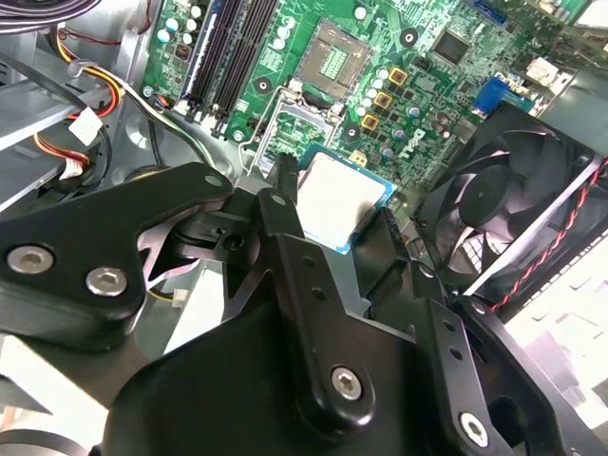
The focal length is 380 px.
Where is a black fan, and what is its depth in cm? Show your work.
Location: (514, 168)
Edges: (429, 254), (550, 129)
Apparent span = √((550 − 429)² + (254 − 129)²) = 174 px
True span ≈ 9.4 cm
Depth = focal length × true span / apparent span = 380 × 9.4 / 174 = 20.5 cm
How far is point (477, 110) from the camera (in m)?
0.277
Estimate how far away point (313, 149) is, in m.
0.138
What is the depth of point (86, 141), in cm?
21.4
